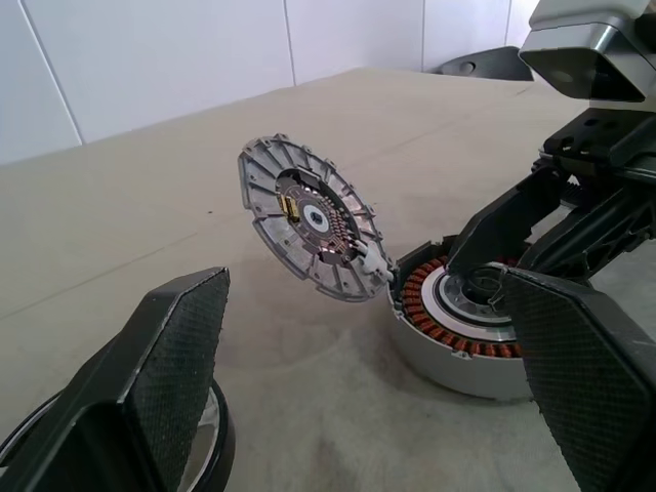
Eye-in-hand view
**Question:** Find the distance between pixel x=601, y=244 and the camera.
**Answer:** 6.3 inches.

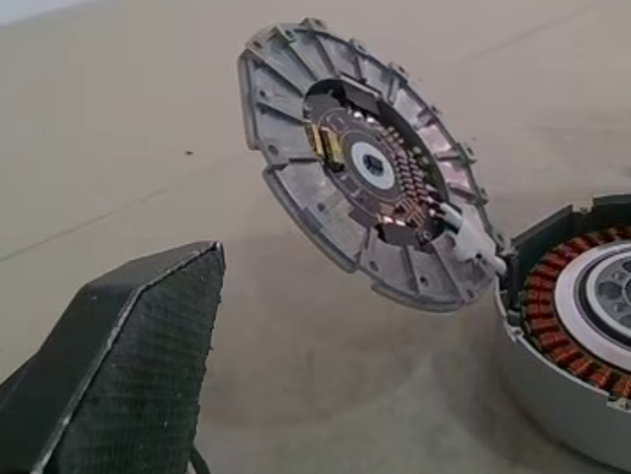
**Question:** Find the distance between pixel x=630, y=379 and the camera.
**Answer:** 5.9 inches.

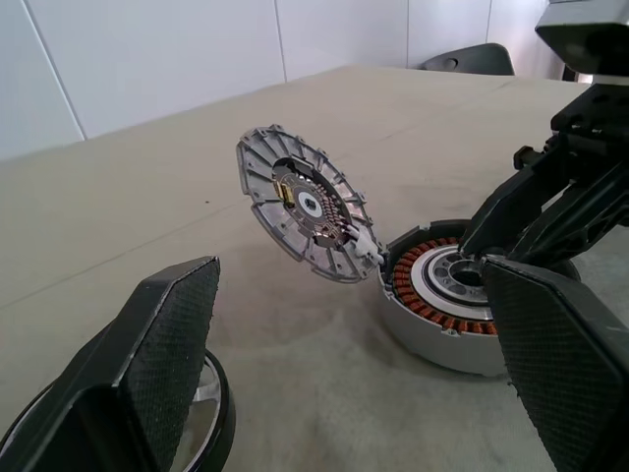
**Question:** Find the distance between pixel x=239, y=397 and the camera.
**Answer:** 6.5 inches.

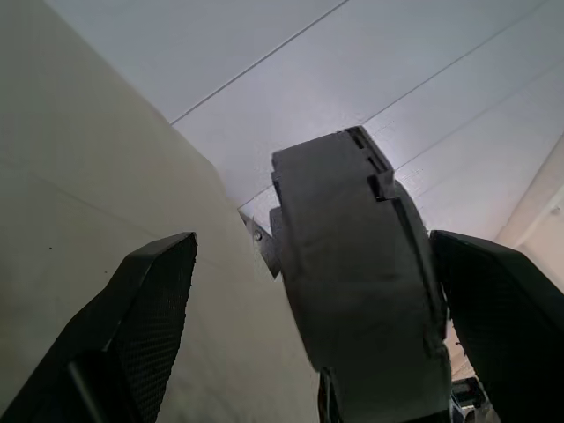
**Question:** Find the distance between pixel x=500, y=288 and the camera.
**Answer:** 2.9 inches.

